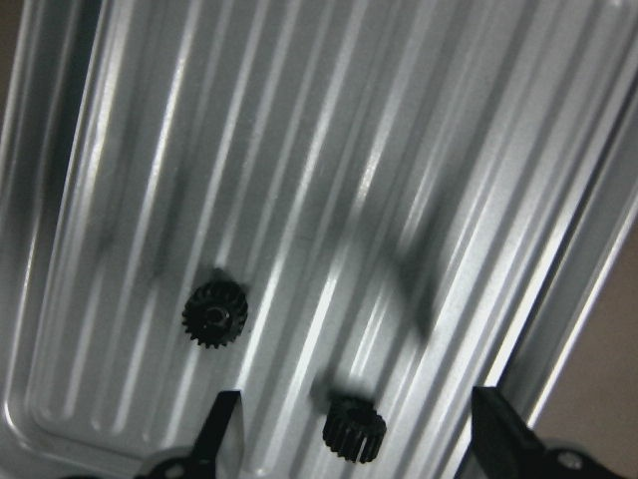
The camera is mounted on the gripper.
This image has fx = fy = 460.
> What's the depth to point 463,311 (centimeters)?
17 centimeters
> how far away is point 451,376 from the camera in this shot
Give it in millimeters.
175 millimeters
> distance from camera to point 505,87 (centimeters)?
15 centimeters
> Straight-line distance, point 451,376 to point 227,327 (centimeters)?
9 centimeters
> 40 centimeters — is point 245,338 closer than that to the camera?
Yes
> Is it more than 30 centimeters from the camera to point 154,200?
No
